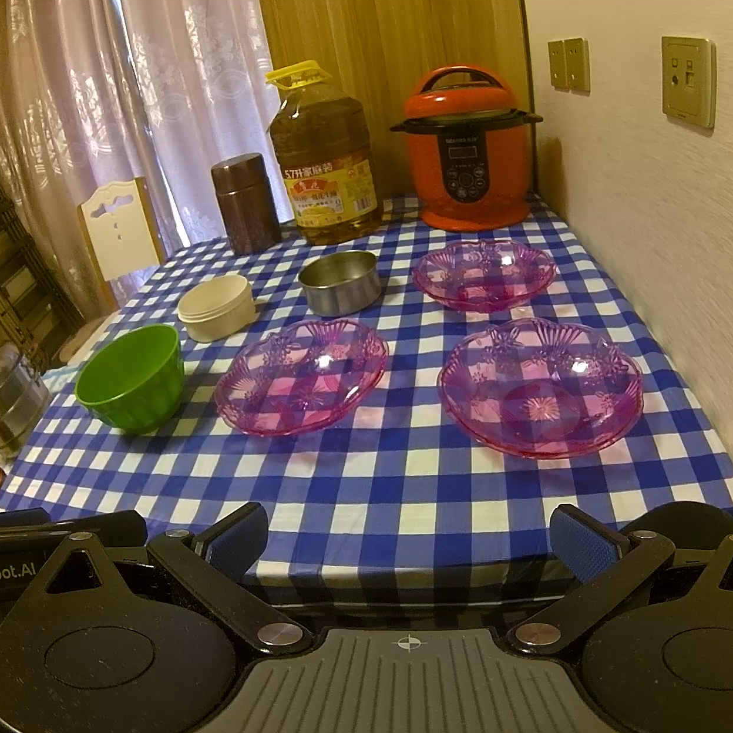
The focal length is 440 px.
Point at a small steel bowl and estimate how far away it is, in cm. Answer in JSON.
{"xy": [355, 288], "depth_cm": 55.3}
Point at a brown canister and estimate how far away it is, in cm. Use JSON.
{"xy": [241, 180], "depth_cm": 72.3}
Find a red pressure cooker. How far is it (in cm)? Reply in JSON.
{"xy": [466, 132], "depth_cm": 58.4}
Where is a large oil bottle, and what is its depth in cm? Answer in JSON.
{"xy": [319, 132], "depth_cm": 62.6}
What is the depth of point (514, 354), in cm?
45.3
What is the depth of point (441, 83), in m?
0.64
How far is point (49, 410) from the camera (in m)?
0.52
